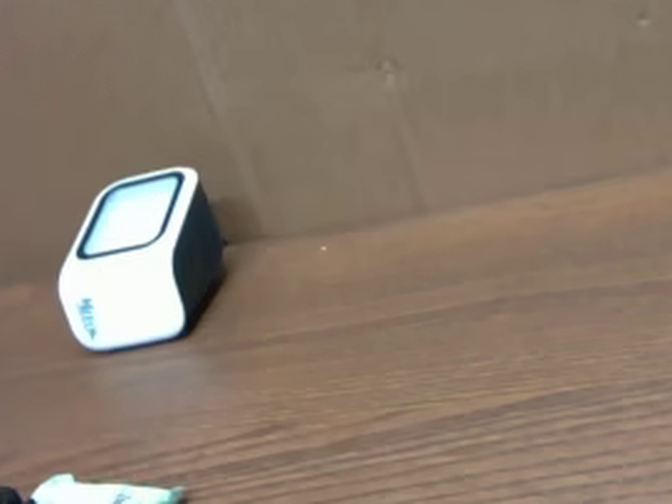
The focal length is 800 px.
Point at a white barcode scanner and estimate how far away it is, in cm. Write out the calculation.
Position in the image: (144, 265)
Edges: (61, 280), (221, 240)
Apparent size = sqrt((221 - 61)^2 + (280 - 240)^2) = 165 px
Physical size ≈ 12.0 cm
Depth = focal length * physical size / apparent size = 800 * 12.0 / 165 = 58.2 cm
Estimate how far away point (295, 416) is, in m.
0.449
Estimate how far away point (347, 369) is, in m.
0.478
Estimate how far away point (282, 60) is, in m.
0.622
